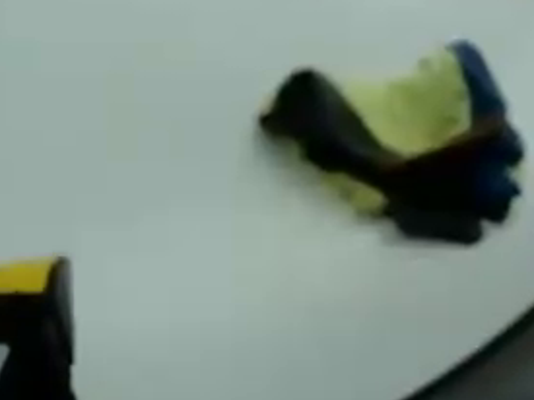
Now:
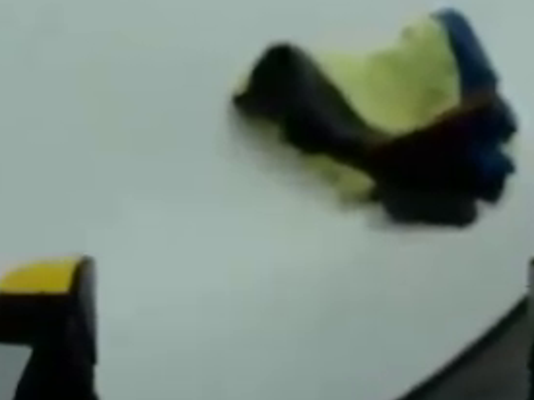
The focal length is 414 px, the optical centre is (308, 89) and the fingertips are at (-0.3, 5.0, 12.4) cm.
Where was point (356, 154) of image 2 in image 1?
[371, 173]
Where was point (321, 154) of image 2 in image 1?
[338, 172]
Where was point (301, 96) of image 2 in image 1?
[322, 118]
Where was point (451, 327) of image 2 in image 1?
[455, 335]
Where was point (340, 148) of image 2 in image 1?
[357, 167]
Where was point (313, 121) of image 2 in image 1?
[332, 141]
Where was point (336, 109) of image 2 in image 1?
[354, 131]
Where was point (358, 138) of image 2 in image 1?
[373, 159]
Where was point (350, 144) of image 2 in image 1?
[365, 164]
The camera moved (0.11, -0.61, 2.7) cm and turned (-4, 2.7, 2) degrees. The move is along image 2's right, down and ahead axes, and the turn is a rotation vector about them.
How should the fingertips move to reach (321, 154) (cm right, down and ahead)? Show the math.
Same point in image 1: (338, 172)
Lens distortion: too large to triangulate
Depth ≈ 34.1 cm
Right of the camera = (x − centre x) × depth / focal length = (321 − 308) × 34.1 / 414 = 1.1 cm
Down from the camera = (y − centre y) × depth / focal length = (154 − 89) × 34.1 / 414 = 5.4 cm
From the fingertips = (right, down, depth) − fingertips = (1.1, 5.4, 34.1) − (-0.3, 5.0, 12.4) = (1.4, 0.4, 21.7) cm
Between the fingers? no
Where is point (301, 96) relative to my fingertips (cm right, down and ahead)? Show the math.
Same point in image 1: (322, 118)
Lens distortion: small
With the camera's turn undone = (322, 118) rotated by (4, -2.7, -2) degrees = (303, 89)
Parallax in y = 89 − 96 = -7 px, too small to triangulate
Depth ≈ 32.9 cm
Right of the camera = (x − centre x) × depth / focal length = (301 − 308) × 32.9 / 414 = -0.6 cm
Down from the camera = (y − centre y) × depth / focal length = (96 − 89) × 32.9 / 414 = 0.6 cm
From the fingertips = (right, down, depth) − fingertips = (-0.6, 0.6, 32.9) − (-0.3, 5.0, 12.4) = (-0.3, -4.4, 20.5) cm
Between the fingers? no
